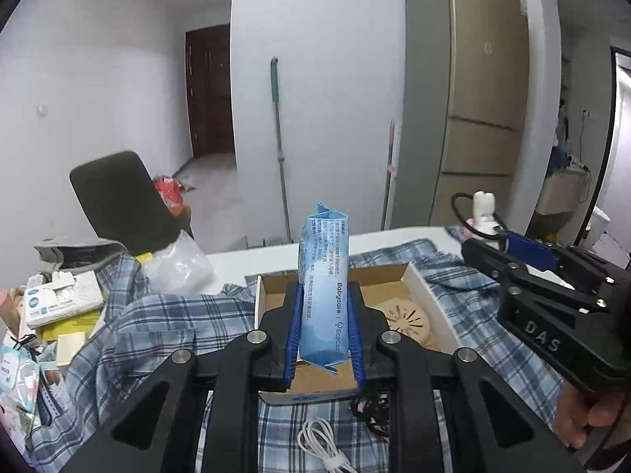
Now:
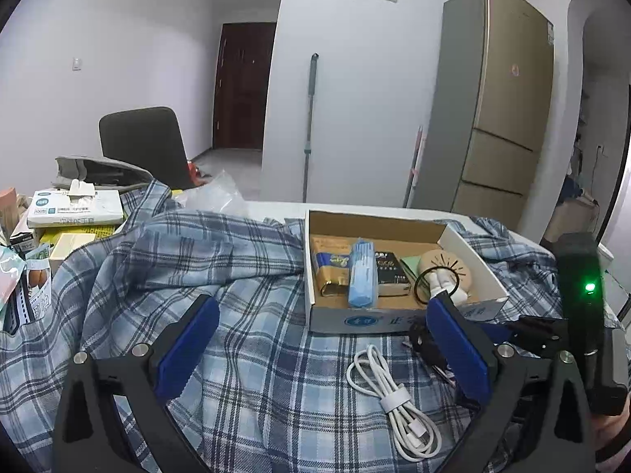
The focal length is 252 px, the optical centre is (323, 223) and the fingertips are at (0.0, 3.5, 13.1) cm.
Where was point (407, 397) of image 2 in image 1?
[345, 460]
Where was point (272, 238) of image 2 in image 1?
[230, 311]
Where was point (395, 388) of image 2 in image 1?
[335, 453]
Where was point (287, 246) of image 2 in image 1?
[245, 317]
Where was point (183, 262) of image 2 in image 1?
[157, 350]
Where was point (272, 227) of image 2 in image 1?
[229, 297]
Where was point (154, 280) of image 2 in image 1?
[139, 370]
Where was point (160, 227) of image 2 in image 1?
[131, 328]
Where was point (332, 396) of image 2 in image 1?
[286, 456]
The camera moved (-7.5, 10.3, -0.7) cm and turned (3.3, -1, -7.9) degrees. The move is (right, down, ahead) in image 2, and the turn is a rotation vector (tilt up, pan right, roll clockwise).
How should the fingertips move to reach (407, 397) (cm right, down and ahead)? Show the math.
In image 1: (345, 460)
Lens distortion: too large to triangulate
Depth by eye ≈ 15.1 cm
Right of the camera ≈ 6.5 cm
Down from the camera ≈ 13.3 cm
Offset = (right, down, depth) - fingertips = (6.5, 13.3, 15.1) - (0.0, 3.5, 13.1) = (6.5, 9.8, 2.0) cm
Is that point where the fingertips would close? no
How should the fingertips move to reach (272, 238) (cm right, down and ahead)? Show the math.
In image 1: (230, 311)
Lens distortion: too large to triangulate
Depth by eye ≈ 32.2 cm
Right of the camera = (x - centre x) * depth / focal length = (272 - 323) * 32.2 / 252 = -6.5 cm
Down from the camera = (y - centre y) * depth / focal length = (238 - 223) * 32.2 / 252 = 1.9 cm
Offset = (right, down, depth) - fingertips = (-6.5, 1.9, 32.2) - (0.0, 3.5, 13.1) = (-6.5, -1.6, 19.1) cm
Is that point where the fingertips would close? no
